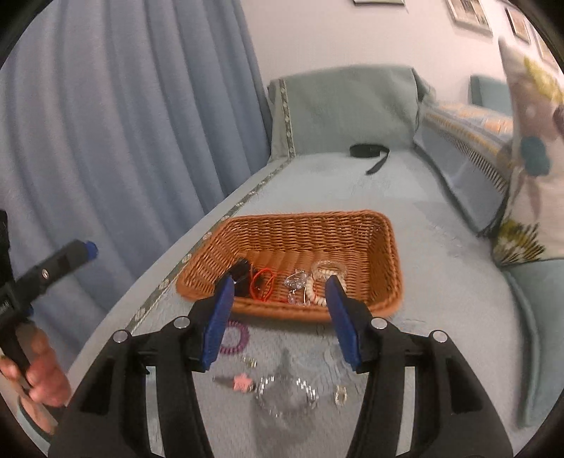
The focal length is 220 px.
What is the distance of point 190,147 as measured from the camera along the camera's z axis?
69.3 centimetres

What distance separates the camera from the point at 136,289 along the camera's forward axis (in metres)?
0.411

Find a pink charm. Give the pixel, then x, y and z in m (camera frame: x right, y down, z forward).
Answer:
(241, 384), at (-0.043, 0.172, 0.193)

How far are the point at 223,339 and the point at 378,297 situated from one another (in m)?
0.205

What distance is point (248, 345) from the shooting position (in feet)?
0.809

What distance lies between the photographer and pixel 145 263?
0.552 metres

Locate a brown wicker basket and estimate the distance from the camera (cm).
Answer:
(303, 232), 36.5 cm

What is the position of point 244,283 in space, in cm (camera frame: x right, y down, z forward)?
(-4.7, 7.0, 27.4)

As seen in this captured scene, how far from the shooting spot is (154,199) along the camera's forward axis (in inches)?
23.51

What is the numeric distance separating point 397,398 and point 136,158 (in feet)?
2.356

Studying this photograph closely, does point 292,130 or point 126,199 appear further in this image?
point 292,130

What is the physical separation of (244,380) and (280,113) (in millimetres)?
1161

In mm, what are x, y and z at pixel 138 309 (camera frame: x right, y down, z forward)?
(-284, 161, 344)

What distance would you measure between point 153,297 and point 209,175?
53.9 centimetres

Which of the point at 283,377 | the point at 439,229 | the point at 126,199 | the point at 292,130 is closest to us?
the point at 283,377

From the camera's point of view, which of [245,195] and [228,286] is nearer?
[228,286]

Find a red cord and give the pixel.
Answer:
(264, 282)

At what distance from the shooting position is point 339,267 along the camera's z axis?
0.966 feet

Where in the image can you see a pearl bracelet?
(317,292)

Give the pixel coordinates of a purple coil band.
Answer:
(234, 338)

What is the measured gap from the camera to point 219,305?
9.1 centimetres

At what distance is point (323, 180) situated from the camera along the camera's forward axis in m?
0.676

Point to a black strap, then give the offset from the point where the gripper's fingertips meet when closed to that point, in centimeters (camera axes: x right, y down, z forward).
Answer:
[370,151], offset (39.1, -37.4, 72.1)
